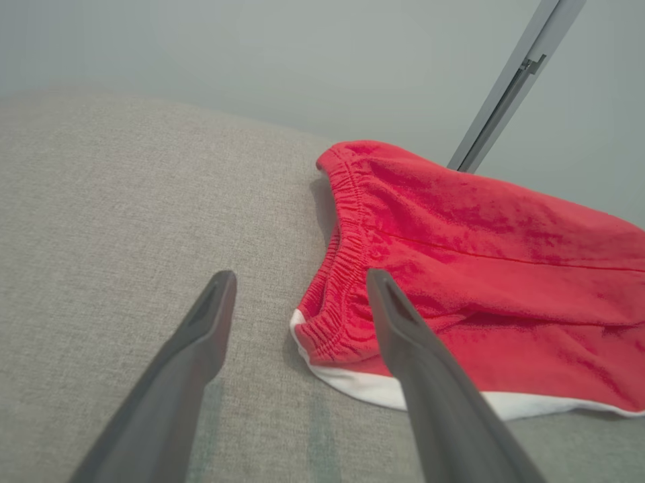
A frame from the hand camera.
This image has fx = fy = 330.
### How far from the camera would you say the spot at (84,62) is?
22.7in.

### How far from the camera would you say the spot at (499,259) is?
8.6in.

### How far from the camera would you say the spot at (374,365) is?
6.3in.

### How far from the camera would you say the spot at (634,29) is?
22.8in.

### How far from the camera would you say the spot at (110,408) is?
4.9in.

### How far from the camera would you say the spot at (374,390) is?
6.1in.

